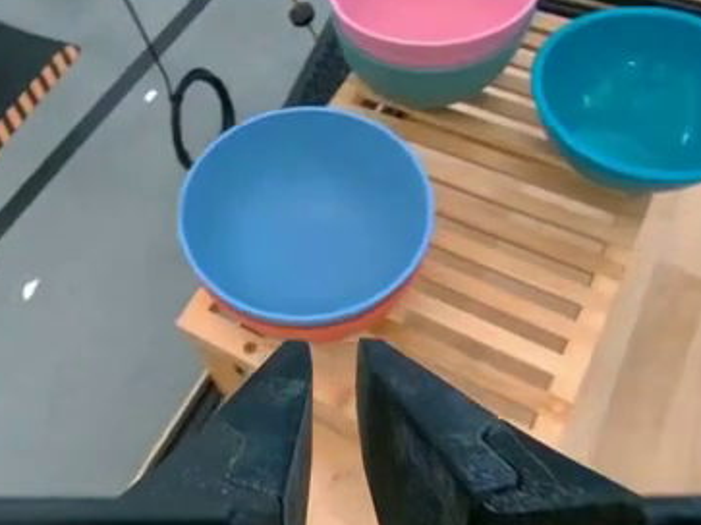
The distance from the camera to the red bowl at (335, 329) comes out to 14 inches.
